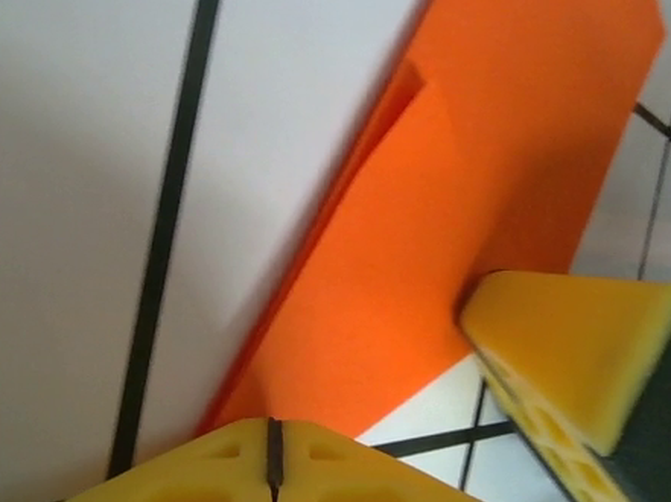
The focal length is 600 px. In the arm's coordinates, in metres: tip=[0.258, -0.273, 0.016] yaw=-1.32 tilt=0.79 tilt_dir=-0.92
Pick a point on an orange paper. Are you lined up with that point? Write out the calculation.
Orange paper: pixel (473, 171)
Spot straight below the gripper: (245, 433)
Error right in the image ≈ 0.063 m
Error up in the image ≈ 0.040 m
Image right, in the arm's axes = (cos(yaw), sin(yaw)) = (cos(-1.32), sin(-1.32)) = (0.248, -0.969)
Image up, in the arm's axes = (-sin(yaw), cos(yaw)) = (0.969, 0.248)
Move = error right * image right + error up * image up = 0.063 * (0.248, -0.969) + 0.040 * (0.969, 0.248) = (0.054, -0.051) m
Goal = tip + move = (0.258, -0.273) + (0.054, -0.051) = (0.312, -0.324) m
Distance to move = sqrt(0.054^2 + (-0.051)^2) = 0.074 m
Lined up (within 0.02 m)? 0.074 >= 0.02, so no
